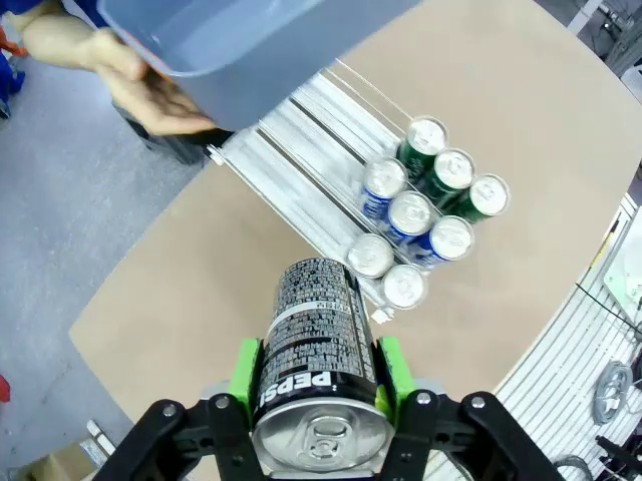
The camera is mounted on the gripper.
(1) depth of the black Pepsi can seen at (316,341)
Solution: 124 mm
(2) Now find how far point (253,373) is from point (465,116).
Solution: 575 mm
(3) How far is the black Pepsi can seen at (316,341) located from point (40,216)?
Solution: 2079 mm
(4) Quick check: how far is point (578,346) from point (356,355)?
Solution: 769 mm
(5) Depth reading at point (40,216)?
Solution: 1528 mm
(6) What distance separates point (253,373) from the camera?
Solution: 124 mm
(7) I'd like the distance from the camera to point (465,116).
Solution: 558 mm
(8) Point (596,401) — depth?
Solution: 601 mm
